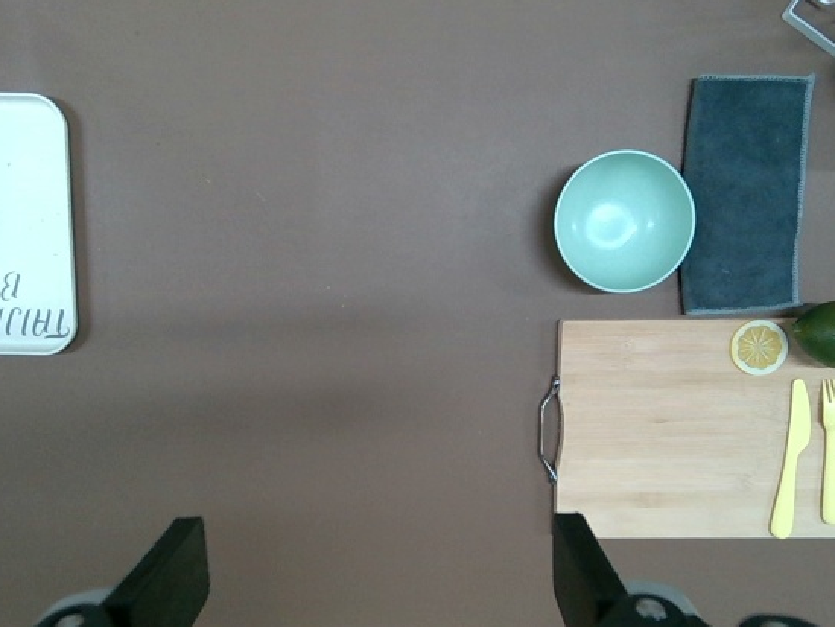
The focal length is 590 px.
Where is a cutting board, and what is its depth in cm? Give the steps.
Location: (671, 443)
Edges: (714, 318), (714, 536)
Size in pixels = 536 − 318 = 218 px
Physical size ≈ 23.5 cm
Depth = focal length × physical size / size in pixels = 590 × 23.5 / 218 = 63.6 cm
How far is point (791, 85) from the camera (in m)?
0.578
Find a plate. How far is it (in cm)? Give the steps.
Location: (2, 260)
Edges: (3, 93), (3, 353)
Size in pixels = 353 − 93 = 260 px
Physical size ≈ 26.4 cm
Depth = focal length × physical size / size in pixels = 590 × 26.4 / 260 = 59.9 cm
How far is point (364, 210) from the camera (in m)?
0.598
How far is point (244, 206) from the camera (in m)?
0.597
